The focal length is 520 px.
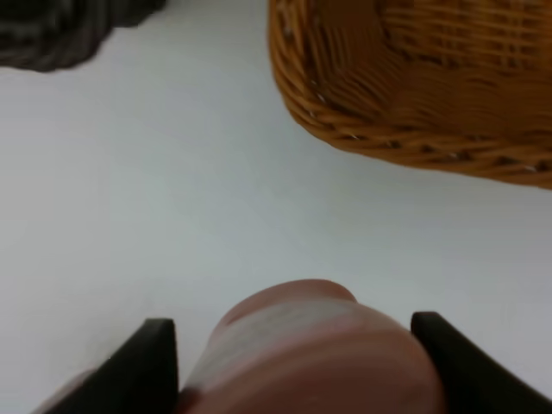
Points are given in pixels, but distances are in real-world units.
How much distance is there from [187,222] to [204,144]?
0.153 feet

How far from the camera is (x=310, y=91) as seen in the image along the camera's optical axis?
19.1 cm

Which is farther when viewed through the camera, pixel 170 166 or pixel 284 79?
pixel 170 166

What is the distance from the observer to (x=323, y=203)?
274 millimetres

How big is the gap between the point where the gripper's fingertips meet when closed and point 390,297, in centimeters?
16.9

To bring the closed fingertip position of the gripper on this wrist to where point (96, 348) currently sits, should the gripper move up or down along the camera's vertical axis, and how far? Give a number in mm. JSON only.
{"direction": "down", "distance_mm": 57}

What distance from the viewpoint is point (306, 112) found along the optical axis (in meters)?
0.193

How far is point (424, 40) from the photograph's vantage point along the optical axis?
0.230m

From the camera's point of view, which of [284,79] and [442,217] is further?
[442,217]

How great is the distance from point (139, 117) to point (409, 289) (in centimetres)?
17.2

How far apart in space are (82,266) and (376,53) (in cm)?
21.2

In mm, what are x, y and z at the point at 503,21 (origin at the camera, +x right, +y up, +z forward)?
(96, 80, 221)

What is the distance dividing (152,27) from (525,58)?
18.0cm

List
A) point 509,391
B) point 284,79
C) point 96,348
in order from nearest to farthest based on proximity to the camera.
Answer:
point 509,391
point 284,79
point 96,348

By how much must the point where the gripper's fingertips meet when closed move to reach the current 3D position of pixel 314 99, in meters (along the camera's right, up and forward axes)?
(0.010, 0.072, 0.072)

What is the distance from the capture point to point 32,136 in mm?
303

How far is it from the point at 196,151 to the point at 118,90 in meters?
0.053

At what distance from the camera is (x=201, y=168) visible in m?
0.285

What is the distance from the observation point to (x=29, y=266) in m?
0.327

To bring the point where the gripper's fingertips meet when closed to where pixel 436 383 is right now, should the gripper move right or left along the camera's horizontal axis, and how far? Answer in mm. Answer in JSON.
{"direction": "right", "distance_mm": 26}

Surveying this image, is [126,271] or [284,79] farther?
[126,271]

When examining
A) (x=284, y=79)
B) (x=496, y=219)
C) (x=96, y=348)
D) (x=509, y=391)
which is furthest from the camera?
(x=96, y=348)

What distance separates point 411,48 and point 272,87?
0.070 meters

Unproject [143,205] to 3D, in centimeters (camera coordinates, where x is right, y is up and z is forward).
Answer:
(-7.5, 0.3, 29.9)

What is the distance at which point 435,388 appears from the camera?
0.099 meters

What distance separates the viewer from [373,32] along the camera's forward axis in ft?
0.733

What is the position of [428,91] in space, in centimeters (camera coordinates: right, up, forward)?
(6.5, 5.1, 22.2)
